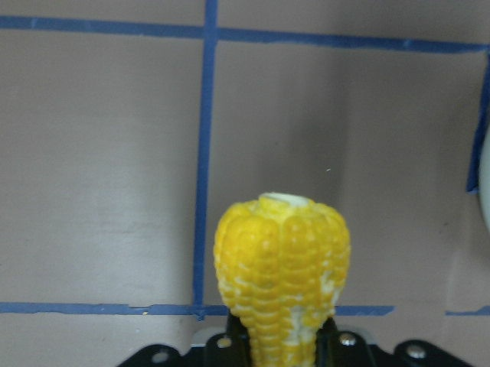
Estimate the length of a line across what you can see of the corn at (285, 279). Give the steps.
Real size ≈ 4.3 cm
Endpoints: (218, 279), (344, 279)
Apparent size = 344 - 218 = 126 px
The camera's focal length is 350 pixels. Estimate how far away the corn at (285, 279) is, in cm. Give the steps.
Depth = focal length × real size / apparent size = 350 × 4.3 / 126 = 11.9 cm
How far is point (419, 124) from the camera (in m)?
0.311
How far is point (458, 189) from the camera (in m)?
0.323
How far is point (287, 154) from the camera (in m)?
0.308
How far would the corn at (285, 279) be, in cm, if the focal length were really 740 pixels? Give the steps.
Depth = focal length × real size / apparent size = 740 × 4.3 / 126 = 25.3 cm
